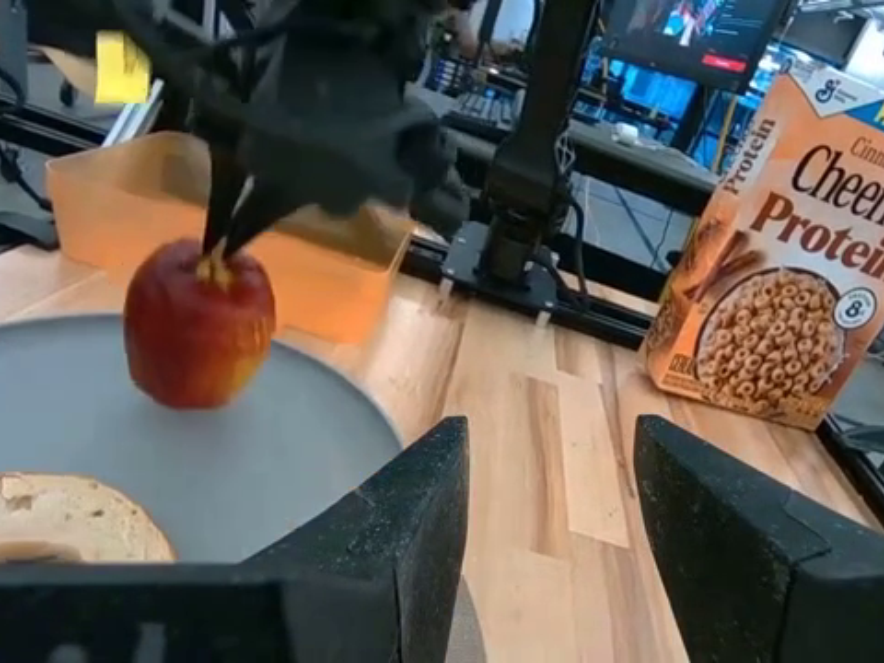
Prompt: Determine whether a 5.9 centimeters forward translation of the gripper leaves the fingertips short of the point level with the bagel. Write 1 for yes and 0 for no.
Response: 1

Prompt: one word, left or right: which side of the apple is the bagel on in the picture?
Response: left

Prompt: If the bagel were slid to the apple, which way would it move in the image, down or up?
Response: up

